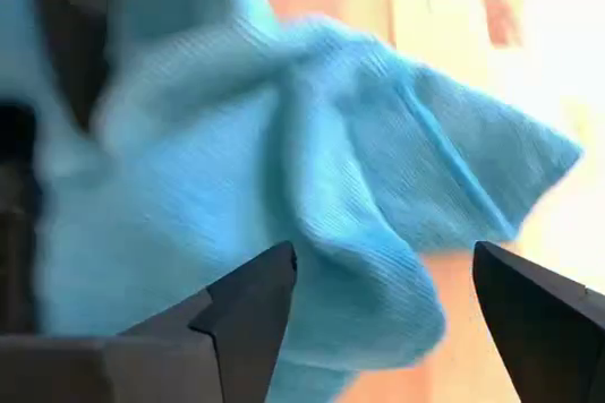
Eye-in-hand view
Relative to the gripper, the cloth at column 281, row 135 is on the left.
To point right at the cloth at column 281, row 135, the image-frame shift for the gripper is up.
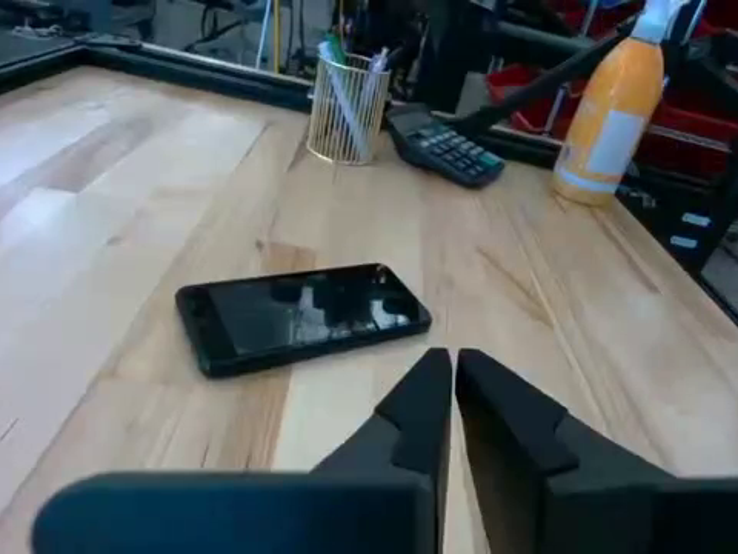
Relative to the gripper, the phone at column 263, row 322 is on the left.
